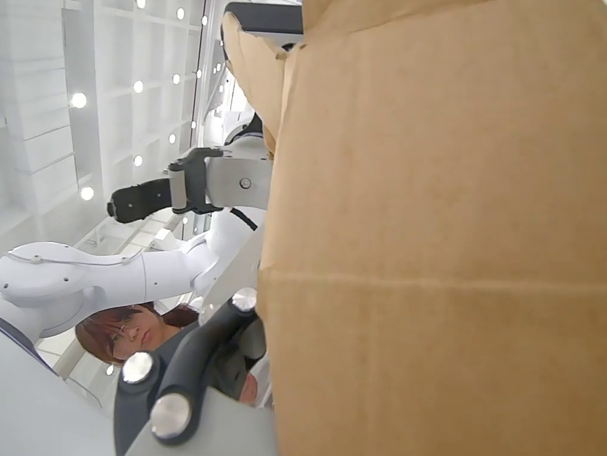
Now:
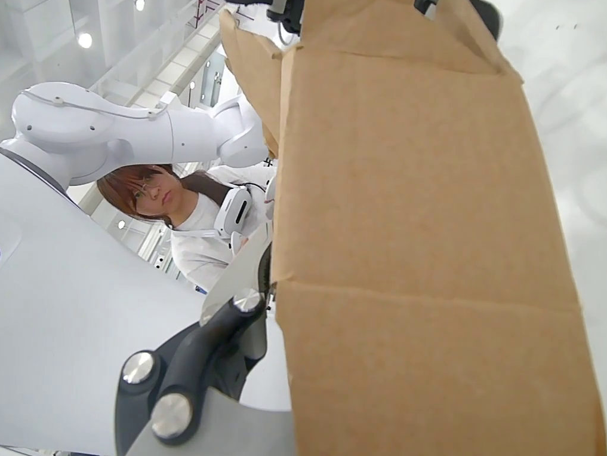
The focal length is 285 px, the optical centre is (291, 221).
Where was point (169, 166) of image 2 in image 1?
[150, 304]
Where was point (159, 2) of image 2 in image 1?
[154, 157]
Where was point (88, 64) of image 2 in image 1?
[88, 213]
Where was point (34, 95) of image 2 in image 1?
[15, 256]
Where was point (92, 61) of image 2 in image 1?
[92, 210]
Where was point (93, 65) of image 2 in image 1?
[92, 214]
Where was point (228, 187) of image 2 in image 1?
hidden
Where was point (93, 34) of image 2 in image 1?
[95, 187]
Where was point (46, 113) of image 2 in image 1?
[24, 270]
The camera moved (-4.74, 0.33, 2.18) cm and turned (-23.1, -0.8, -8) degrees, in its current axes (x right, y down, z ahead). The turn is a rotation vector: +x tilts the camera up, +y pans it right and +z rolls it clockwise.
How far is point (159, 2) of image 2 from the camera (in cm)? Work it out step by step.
Same point in image 1: (154, 157)
Lens distortion: too large to triangulate
Depth by eye ≈ 490.1 cm
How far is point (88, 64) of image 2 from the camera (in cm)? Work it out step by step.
Same point in image 1: (88, 213)
Lens distortion: too large to triangulate
Depth by eye ≈ 419.5 cm
